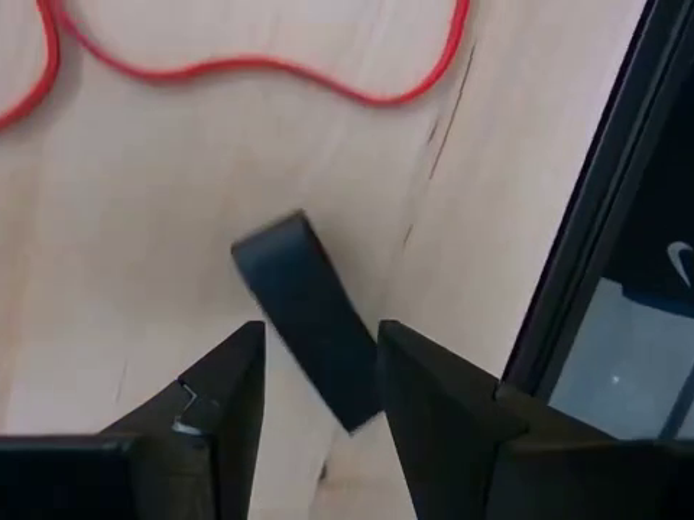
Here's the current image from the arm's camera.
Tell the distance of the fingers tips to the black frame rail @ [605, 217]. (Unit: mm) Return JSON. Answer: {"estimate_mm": 88}
